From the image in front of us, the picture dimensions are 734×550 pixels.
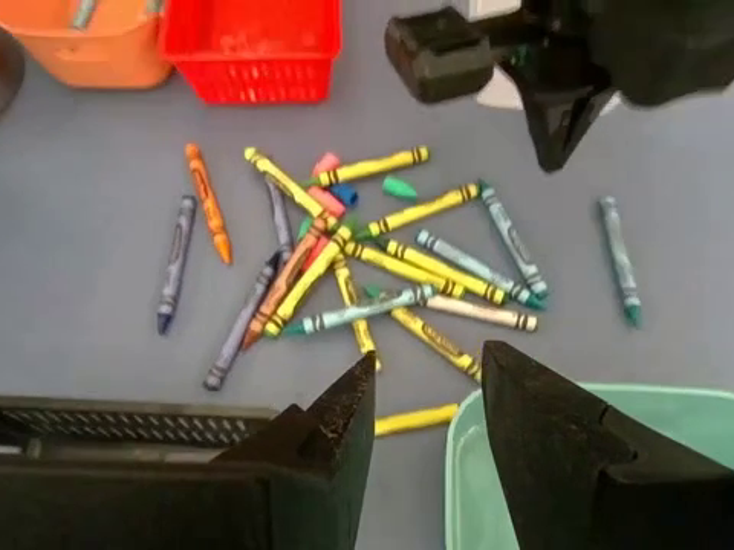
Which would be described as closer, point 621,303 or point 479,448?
point 479,448

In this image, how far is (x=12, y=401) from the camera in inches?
8.76

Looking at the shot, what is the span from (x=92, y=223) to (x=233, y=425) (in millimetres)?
175

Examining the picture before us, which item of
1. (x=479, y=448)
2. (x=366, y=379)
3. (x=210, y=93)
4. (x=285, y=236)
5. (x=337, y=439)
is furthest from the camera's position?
(x=210, y=93)

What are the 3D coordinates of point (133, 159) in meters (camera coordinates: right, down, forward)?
(-0.159, -0.079, 0.339)

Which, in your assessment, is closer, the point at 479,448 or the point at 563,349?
the point at 479,448

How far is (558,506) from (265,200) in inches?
11.40

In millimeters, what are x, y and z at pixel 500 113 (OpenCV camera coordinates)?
(98, -118, 361)

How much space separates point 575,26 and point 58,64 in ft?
1.051

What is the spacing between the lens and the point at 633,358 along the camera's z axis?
0.961ft

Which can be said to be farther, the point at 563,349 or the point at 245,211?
the point at 245,211

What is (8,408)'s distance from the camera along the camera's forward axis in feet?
0.739

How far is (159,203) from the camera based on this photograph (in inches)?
12.84

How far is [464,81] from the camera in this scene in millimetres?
205

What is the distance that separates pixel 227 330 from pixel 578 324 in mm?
212

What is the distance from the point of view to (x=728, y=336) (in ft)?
0.984

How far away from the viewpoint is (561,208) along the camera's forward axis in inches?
13.06

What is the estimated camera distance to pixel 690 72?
0.173 metres

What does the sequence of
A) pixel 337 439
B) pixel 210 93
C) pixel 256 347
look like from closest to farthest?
1. pixel 337 439
2. pixel 256 347
3. pixel 210 93

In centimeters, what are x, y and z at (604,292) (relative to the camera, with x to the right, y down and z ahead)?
(15.0, 1.1, 30.9)

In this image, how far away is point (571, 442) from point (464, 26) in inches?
7.70

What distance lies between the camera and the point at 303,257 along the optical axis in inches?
11.73

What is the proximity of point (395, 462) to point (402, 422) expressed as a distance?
2.2cm
